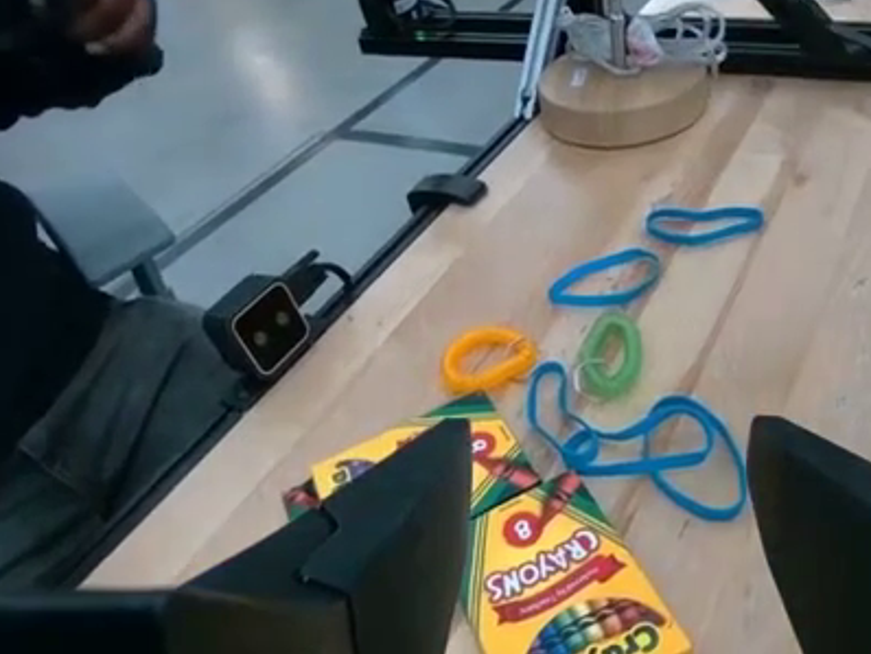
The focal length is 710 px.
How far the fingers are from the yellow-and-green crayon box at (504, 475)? Around 0.236 meters
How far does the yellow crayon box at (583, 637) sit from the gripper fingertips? Around 0.195 meters
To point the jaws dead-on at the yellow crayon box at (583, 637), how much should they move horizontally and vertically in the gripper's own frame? 0.006 meters to the right, then 0.155 meters down
